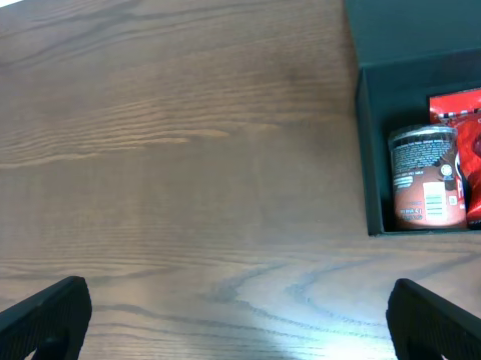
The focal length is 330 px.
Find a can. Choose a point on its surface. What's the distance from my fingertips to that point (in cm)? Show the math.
Where the fingertips would meet: at (232, 295), depth ≈ 9.5 cm
Can: at (426, 178), depth ≈ 31.8 cm
Forward = object depth − fingertip depth = 31.8 − 9.5 = 22.3 cm
Right of the fingertips ≈ 18.8 cm
Down from the fingertips ≈ -3.5 cm
Straight-line distance = √(forward² + right² + down²) = √(22.3² + 18.8² + (-3.5)²) = 29.4 cm
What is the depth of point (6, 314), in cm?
6.9
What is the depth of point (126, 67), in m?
0.54
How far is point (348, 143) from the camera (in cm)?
41.7
